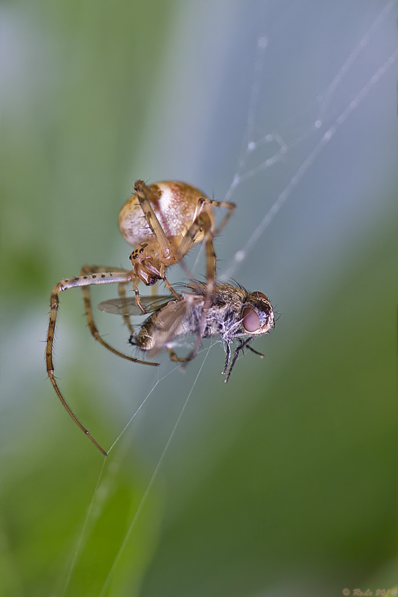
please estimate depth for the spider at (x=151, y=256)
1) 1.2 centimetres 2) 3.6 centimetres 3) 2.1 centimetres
2
